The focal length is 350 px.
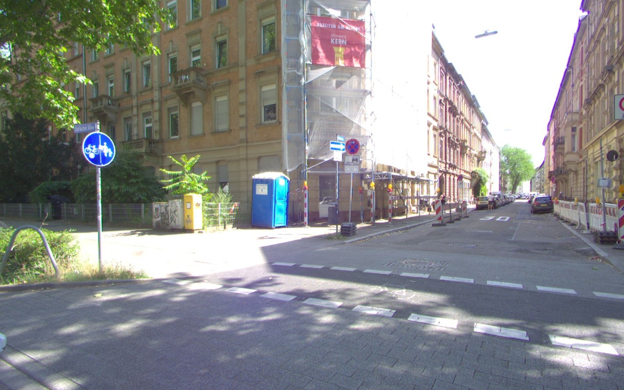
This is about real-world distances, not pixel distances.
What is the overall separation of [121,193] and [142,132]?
1018 centimetres

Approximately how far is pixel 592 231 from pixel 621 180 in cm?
869

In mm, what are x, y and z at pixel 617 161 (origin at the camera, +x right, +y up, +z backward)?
(16733, 1742, -18932)

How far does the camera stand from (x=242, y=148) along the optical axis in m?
19.4

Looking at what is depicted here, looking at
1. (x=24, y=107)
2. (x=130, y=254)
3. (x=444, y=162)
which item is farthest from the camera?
(x=444, y=162)

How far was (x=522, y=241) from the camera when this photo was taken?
11.8 metres

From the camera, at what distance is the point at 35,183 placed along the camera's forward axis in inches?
898

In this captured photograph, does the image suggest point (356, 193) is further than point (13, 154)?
No

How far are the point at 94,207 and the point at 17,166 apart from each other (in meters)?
8.33

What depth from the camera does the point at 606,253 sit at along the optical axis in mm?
8708

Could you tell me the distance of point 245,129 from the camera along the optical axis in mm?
19324

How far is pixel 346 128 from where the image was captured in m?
16.9

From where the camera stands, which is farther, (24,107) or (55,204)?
(55,204)

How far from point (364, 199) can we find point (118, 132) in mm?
19842

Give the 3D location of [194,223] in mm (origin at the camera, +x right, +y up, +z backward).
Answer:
(-4181, -967, -12289)

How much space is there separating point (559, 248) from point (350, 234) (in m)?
6.42

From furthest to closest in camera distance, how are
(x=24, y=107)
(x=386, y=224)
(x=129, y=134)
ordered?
1. (x=129, y=134)
2. (x=386, y=224)
3. (x=24, y=107)

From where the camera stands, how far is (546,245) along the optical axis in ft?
36.5

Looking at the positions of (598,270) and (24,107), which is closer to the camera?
(598,270)

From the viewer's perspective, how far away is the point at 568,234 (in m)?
13.7

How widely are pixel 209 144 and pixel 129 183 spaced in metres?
6.10

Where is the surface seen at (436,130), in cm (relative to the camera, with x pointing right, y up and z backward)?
(1227, 613, -3421)

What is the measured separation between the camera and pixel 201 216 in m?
12.5
